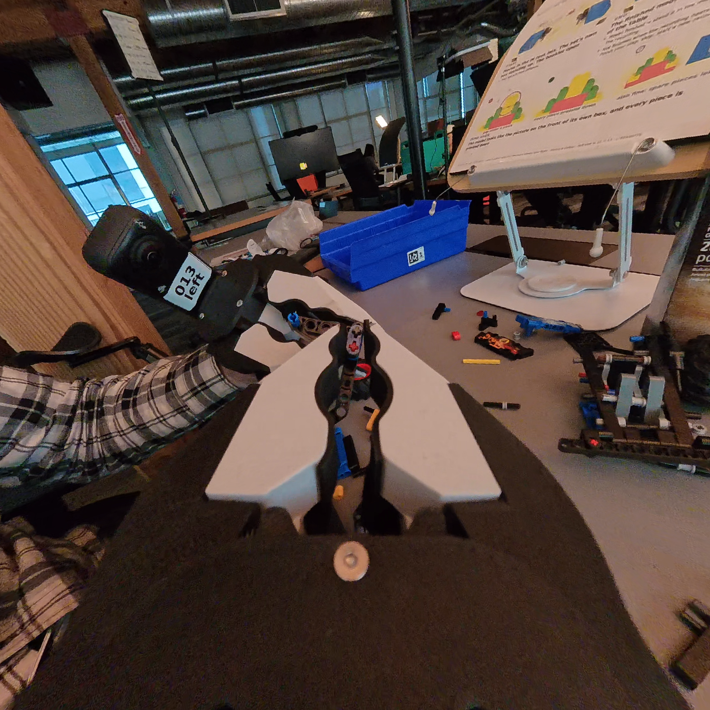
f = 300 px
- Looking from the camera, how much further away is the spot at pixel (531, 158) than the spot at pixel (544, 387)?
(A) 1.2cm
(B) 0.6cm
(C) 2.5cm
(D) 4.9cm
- D
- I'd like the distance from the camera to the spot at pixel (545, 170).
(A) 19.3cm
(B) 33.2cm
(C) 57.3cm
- B
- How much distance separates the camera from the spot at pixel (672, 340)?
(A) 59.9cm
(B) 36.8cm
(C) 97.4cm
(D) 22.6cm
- D
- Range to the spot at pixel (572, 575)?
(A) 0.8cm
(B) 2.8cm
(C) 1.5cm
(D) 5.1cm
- D
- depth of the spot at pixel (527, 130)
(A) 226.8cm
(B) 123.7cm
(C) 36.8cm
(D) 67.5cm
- C
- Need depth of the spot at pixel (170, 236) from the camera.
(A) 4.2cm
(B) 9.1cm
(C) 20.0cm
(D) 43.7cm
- C
